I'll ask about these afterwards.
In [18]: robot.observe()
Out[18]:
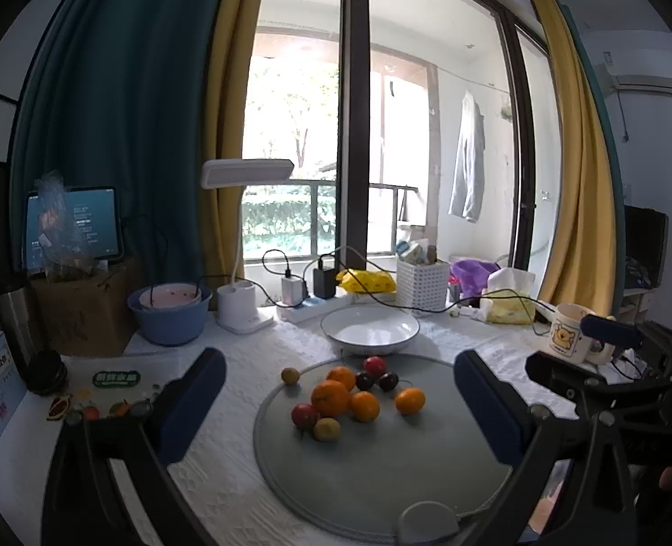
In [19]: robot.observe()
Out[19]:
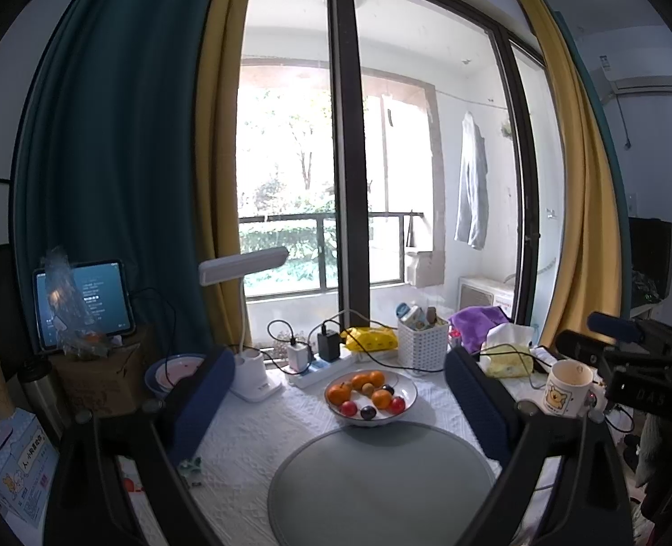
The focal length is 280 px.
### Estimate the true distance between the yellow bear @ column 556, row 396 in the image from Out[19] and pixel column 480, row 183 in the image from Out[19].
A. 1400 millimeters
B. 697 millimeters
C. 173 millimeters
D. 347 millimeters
A

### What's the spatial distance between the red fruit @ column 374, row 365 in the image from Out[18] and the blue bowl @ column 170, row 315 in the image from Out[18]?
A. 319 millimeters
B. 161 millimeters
A

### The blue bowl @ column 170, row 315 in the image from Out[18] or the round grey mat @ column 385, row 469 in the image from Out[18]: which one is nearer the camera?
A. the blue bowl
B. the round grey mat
B

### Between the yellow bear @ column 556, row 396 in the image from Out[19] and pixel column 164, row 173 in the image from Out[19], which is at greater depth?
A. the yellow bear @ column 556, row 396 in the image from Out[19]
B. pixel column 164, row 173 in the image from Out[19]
B

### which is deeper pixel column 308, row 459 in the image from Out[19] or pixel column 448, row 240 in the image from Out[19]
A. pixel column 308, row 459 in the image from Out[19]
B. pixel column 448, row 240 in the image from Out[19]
B

